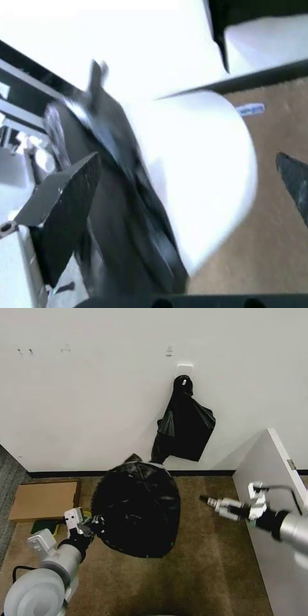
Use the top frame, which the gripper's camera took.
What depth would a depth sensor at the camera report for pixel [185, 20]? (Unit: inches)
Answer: 18.3 inches.
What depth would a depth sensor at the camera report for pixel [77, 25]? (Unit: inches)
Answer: 21.9 inches.
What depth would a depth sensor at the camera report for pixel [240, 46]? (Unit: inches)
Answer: 19.6 inches.
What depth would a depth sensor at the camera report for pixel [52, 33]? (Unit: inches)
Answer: 24.4 inches.
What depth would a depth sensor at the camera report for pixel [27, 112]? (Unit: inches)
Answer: 47.2 inches.
